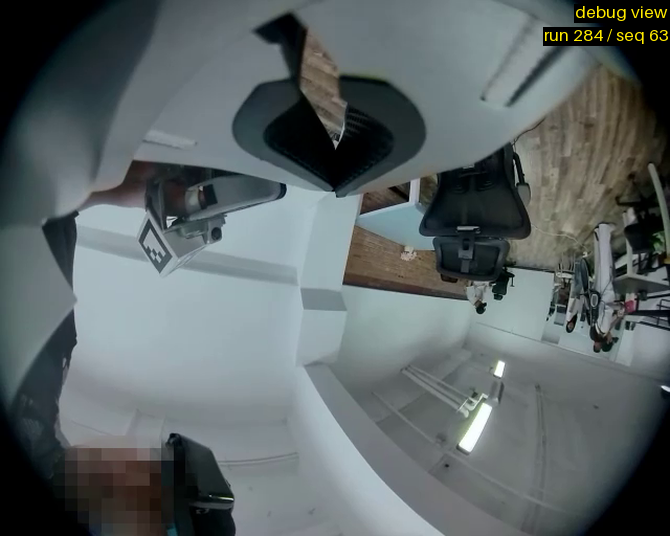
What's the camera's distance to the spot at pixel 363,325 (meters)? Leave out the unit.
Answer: 1.91
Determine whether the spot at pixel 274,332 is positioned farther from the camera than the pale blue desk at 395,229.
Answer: no
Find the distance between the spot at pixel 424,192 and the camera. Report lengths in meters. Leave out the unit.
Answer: 1.96
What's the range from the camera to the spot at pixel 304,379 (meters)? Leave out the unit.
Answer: 1.25
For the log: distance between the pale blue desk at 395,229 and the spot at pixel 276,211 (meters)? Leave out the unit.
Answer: 1.24
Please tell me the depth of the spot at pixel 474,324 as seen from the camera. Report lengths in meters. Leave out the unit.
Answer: 4.69
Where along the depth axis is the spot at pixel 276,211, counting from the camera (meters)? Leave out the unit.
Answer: 1.31
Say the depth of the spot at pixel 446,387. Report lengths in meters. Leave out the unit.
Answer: 2.05
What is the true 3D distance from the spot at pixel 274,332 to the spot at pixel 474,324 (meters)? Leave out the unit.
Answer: 6.81
